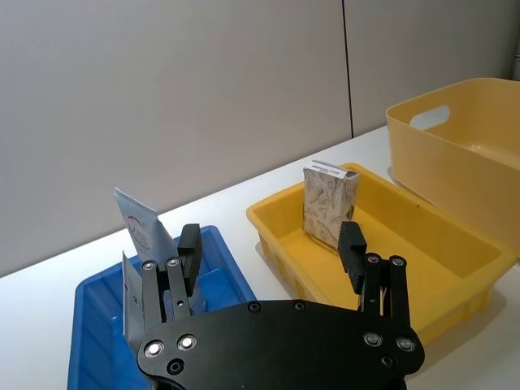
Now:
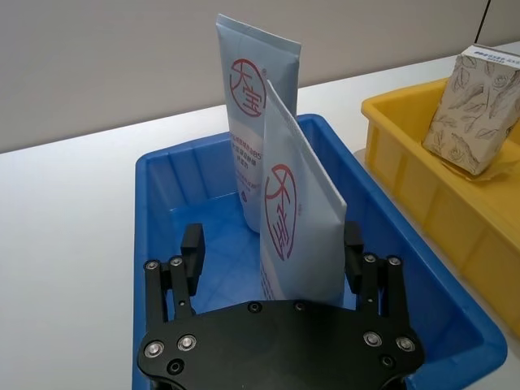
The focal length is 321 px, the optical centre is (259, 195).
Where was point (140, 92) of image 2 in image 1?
[83, 221]
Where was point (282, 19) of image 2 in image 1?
[189, 148]
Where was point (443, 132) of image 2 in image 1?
[312, 220]
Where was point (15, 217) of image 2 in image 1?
out of view
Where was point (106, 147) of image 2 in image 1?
[57, 272]
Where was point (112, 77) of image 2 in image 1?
[58, 215]
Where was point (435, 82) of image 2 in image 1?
[299, 184]
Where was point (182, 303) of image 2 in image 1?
on the gripper
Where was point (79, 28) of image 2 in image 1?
[27, 186]
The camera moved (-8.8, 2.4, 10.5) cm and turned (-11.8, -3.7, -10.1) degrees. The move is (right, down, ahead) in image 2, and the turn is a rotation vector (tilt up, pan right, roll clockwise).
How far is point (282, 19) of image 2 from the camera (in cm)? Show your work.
Match in image 1: (189, 148)
Lens distortion: small
Without the rotation = (189, 148) rotated by (11.8, 3.7, 10.1) degrees = (223, 68)
Shift in x = 223 - 282 = -59 px
Pixels from centre = 223 - 259 = -36 px
Depth = (focal length × move right - pixels from centre × move ahead) / shift = (321 × (-8.8) - (-36) × 10.5) / (-59) = (-2824.8 - (-378)) / (-59) = -2446.8 / (-59) = 41.5 cm
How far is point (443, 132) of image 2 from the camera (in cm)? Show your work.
Match in image 1: (312, 220)
Lens distortion: small
Without the rotation = (312, 220) rotated by (11.8, 3.7, 10.1) degrees = (334, 165)
Shift in x = 334 - 443 = -109 px
Pixels from centre = 334 - 259 = 75 px
Depth = (focal length × move right - pixels from centre × move ahead) / shift = (321 × (-8.8) - 75 × 10.5) / (-109) = (-2824.8 - 787.5) / (-109) = -3612.3 / (-109) = 33.1 cm
